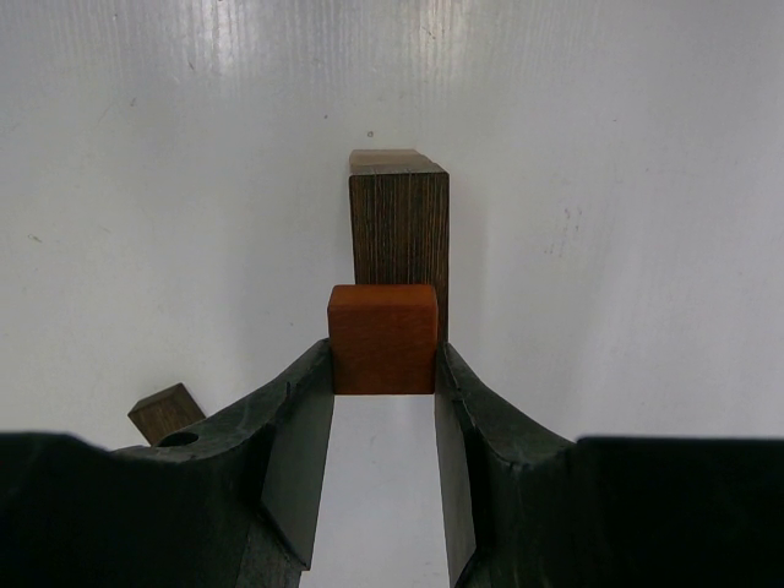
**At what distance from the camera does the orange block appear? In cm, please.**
12.9 centimetres.

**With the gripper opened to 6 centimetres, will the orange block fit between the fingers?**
Yep.

